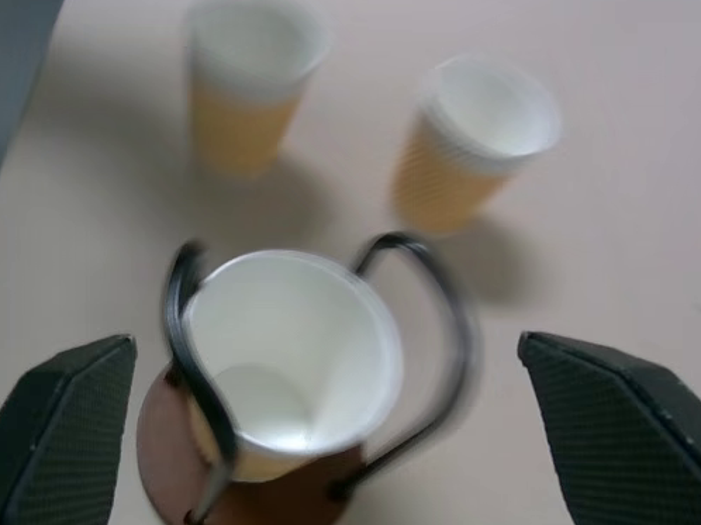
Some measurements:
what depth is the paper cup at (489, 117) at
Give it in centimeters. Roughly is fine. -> The camera sees the paper cup at (489, 117) at a depth of 32 centimetres.
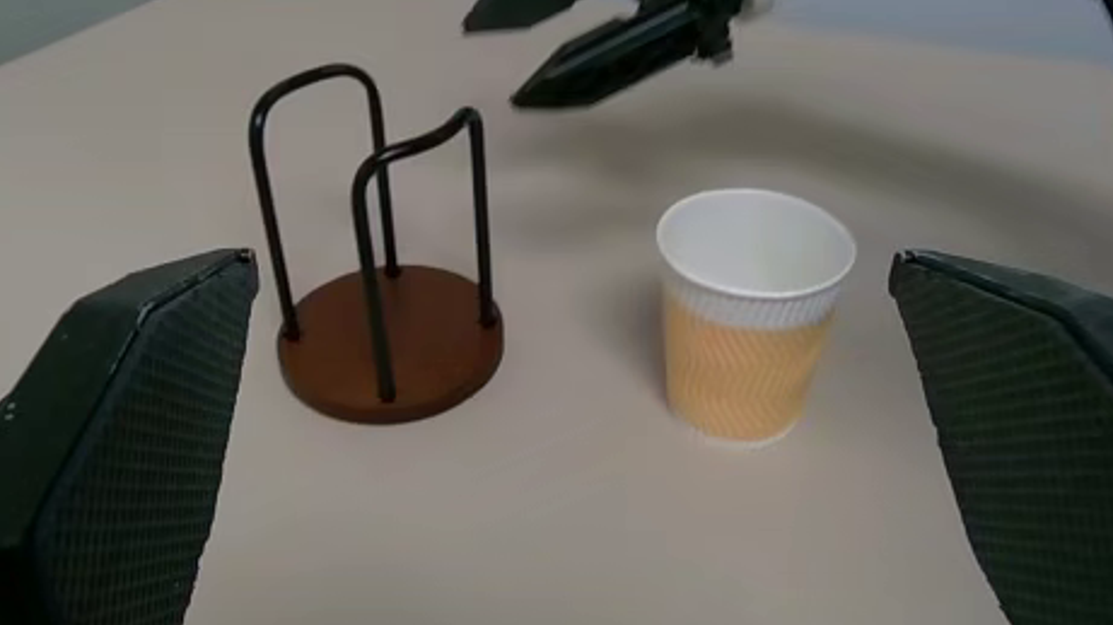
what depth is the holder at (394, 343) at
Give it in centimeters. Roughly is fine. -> The camera sees the holder at (394, 343) at a depth of 41 centimetres.
